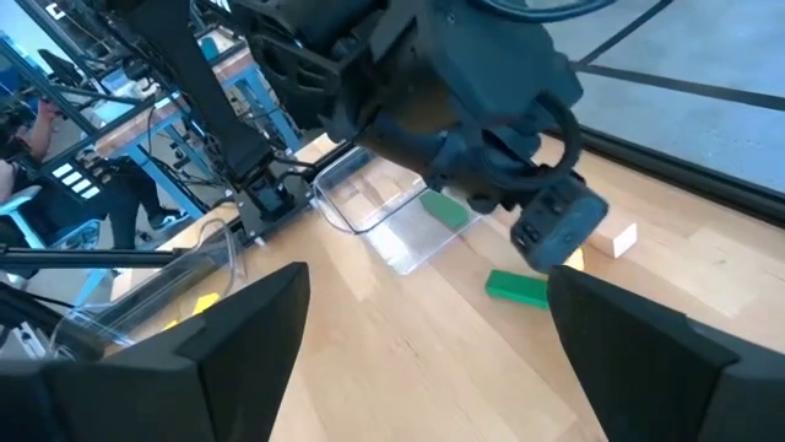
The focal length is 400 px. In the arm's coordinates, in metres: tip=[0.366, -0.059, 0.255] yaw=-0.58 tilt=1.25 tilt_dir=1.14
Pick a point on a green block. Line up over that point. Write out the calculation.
Green block: pixel (445, 209)
Where the gripper would land: below the image
Error right in the image ~ -0.046 m
Error up in the image ~ 0.322 m
Image right, in the arm's axes = (cos(yaw), sin(yaw)) = (cos(-0.58), sin(-0.58)) = (0.836, -0.548)
Image up, in the arm's axes = (-sin(yaw), cos(yaw)) = (0.548, 0.836)
Move = error right * image right + error up * image up = -0.046 * (0.836, -0.548) + 0.322 * (0.548, 0.836) = (0.138, 0.294) m
New position = tip + move = (0.366, -0.059) + (0.138, 0.294) = (0.504, 0.235) m
Distance to move = sqrt(0.138**2 + 0.294**2) = 0.325 m
Already lined up (within 0.02 m)? 0.325 >= 0.02, so no
